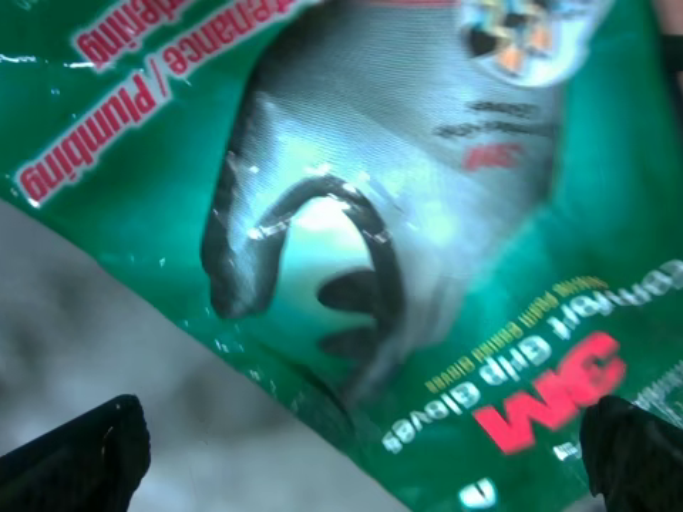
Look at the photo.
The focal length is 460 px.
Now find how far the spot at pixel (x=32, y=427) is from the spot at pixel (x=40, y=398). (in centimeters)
Roughly 1.1 cm in a straight line.
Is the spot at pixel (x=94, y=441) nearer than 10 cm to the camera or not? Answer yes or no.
yes
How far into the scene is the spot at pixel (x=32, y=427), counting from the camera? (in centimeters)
It's roughly 14.3 cm from the lens.
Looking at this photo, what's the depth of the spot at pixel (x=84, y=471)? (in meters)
It's 0.079 m away.
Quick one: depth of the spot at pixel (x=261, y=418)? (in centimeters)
Somewhere near 16.1 cm.
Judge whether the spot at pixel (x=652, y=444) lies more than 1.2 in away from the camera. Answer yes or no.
yes
